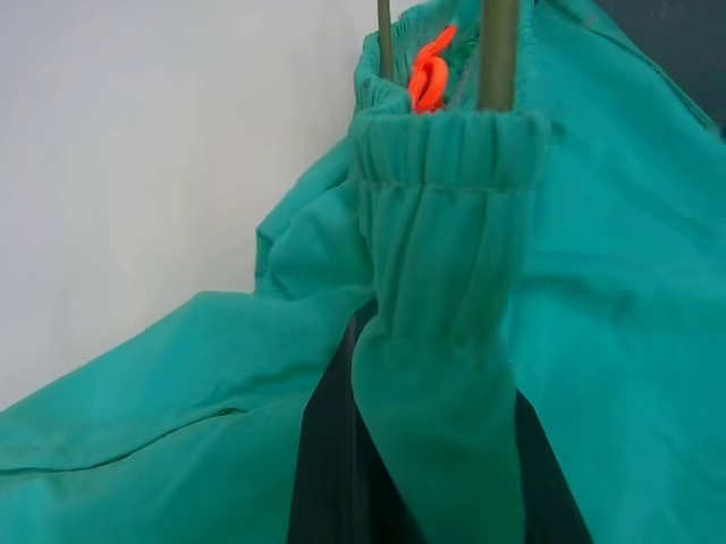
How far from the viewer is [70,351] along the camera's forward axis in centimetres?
18.7

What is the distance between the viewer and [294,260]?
0.12 metres

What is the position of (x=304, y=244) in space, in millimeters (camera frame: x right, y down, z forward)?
(-16, -8, 118)

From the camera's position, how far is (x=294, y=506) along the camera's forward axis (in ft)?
0.18

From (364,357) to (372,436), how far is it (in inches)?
0.43

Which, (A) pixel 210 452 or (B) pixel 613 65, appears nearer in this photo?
(A) pixel 210 452

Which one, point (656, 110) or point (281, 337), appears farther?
point (656, 110)

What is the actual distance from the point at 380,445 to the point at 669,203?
136 millimetres

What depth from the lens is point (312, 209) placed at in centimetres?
12.0

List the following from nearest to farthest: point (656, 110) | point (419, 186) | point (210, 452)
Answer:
point (419, 186), point (210, 452), point (656, 110)

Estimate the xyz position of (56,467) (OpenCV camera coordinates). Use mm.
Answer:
(-79, 50, 113)

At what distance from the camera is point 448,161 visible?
0.183 feet

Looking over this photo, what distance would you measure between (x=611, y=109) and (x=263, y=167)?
0.15 metres

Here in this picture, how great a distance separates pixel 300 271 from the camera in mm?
119

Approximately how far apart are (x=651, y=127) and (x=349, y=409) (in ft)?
0.52

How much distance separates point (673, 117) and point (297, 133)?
165mm

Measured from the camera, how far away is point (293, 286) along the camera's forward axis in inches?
4.71

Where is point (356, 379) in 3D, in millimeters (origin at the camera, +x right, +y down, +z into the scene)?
(-1, 15, 63)

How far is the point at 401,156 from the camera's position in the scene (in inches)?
2.29

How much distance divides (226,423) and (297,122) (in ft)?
0.59

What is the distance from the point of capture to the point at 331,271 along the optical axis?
0.384 feet

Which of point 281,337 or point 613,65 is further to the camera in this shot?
point 613,65

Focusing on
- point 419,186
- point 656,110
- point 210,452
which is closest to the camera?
point 419,186
